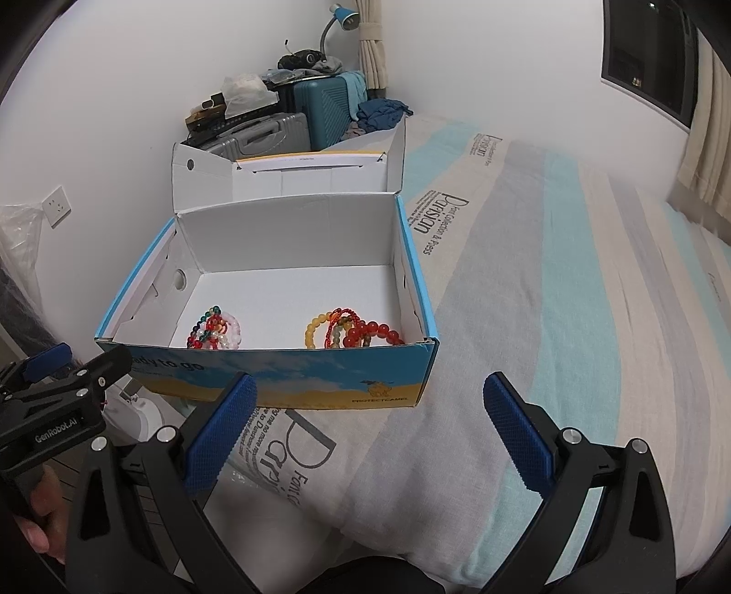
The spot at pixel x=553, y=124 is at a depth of 82.2 cm.
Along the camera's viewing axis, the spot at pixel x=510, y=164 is 79.4 cm out.
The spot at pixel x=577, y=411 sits 25.2 cm from the camera.
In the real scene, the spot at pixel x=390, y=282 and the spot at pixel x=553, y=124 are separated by 109.1 cm, point to point.
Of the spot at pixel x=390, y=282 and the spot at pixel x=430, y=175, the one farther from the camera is the spot at pixel x=430, y=175.
